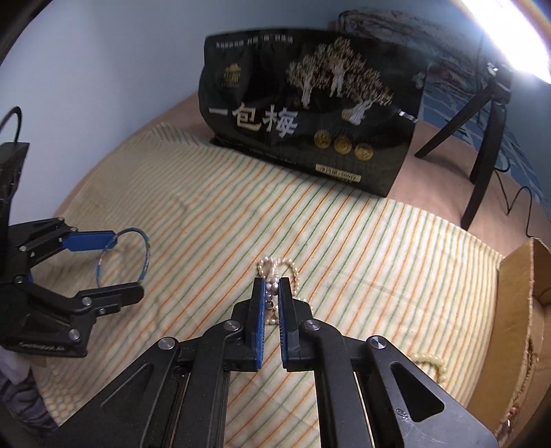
Is pixel [411, 282] less than 60 mm away from where the picture was taken? Answer yes or no. -> No
Judge whether pixel [137, 295] lies more than 60 mm away from the camera. Answer yes or no. -> Yes
pixel [270, 217] further than 80 mm from cam
Answer yes or no. -> Yes
How far away from the viewer does pixel [422, 182] sit? -> 210 mm
Could you estimate how far pixel [184, 236] is from the camera? -> 186 mm
